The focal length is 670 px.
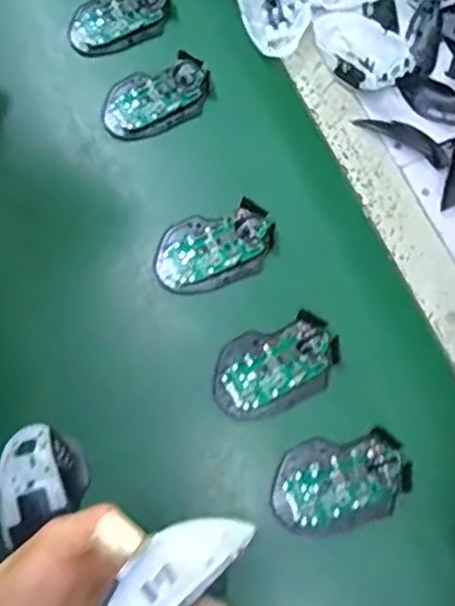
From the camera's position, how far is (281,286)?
720 millimetres

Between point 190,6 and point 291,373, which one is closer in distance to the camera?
point 291,373

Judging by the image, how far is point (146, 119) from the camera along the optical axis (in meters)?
0.69

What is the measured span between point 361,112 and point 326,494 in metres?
0.37

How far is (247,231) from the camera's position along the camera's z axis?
2.059ft

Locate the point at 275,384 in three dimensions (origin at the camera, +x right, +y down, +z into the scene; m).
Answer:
(0.042, 0.070, 0.588)

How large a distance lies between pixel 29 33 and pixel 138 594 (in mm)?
610

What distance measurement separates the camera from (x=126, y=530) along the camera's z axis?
1.199 ft

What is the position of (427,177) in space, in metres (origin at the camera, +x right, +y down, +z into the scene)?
(0.196, -0.123, 0.650)

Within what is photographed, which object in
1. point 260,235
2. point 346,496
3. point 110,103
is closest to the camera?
point 346,496

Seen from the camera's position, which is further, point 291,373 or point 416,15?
point 416,15

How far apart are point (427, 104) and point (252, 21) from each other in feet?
0.66

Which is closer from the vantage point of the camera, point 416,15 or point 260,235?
point 260,235

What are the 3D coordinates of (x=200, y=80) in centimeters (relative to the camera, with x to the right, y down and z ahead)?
(-2.8, -23.0, 68.6)

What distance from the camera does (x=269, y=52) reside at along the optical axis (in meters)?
0.69

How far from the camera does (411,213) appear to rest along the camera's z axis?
64.0 cm

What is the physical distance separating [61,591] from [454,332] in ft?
1.30

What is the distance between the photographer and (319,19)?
27.25 inches

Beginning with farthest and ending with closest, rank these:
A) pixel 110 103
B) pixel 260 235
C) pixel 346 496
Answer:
pixel 110 103 > pixel 260 235 > pixel 346 496

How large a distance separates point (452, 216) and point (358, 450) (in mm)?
241

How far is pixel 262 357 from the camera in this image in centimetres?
59.7

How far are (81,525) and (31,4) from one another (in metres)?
0.61

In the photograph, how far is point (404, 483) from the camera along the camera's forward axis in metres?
0.56
